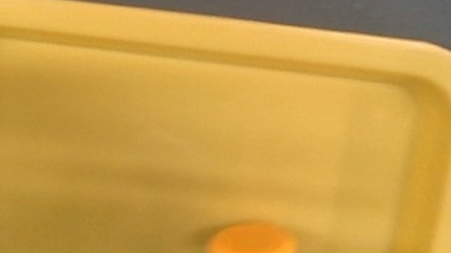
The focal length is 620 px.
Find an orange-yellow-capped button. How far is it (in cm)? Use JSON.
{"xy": [249, 247], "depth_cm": 28.1}
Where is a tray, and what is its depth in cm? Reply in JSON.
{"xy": [66, 146], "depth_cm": 30.3}
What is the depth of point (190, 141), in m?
0.297
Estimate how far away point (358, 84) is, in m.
0.282
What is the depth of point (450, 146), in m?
0.259
